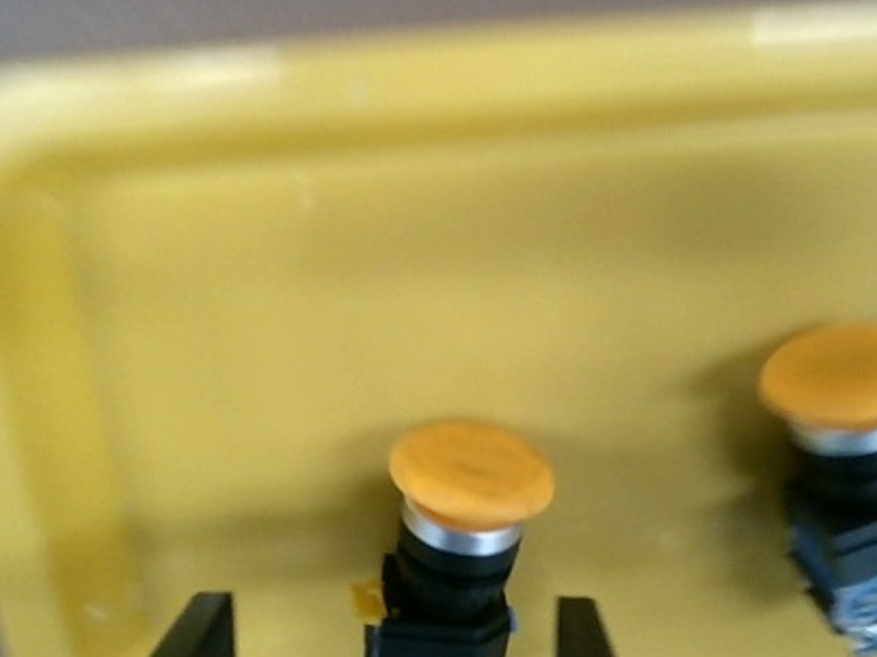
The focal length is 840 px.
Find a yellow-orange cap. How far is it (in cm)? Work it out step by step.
Location: (474, 476)
Edges: (392, 475), (551, 475)
Size in the image = 551 - 392 = 159 px
Physical size ≈ 3.7 cm
Distance = focal length × physical size / size in the image = 840 × 3.7 / 159 = 19.5 cm
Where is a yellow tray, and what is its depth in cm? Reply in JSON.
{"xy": [189, 275], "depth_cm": 19.0}
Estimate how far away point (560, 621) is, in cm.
14.3
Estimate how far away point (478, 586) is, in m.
0.192
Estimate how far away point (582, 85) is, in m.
0.169
